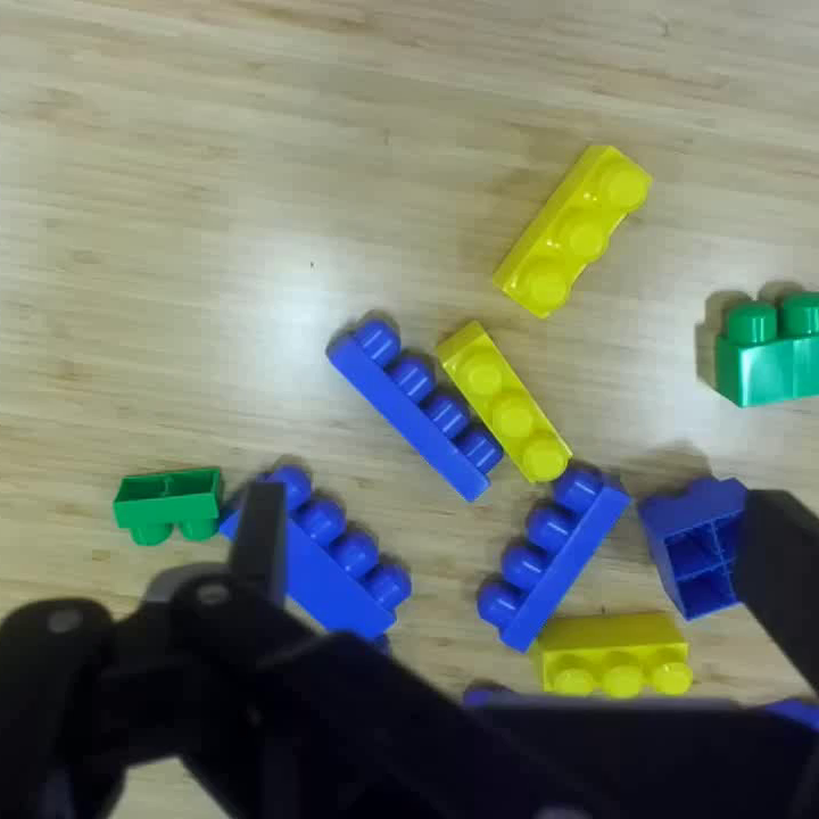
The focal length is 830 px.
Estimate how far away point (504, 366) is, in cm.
49.6
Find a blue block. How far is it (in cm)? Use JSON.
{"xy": [686, 548], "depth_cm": 52.8}
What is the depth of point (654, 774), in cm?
8.5
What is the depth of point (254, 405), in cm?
53.0
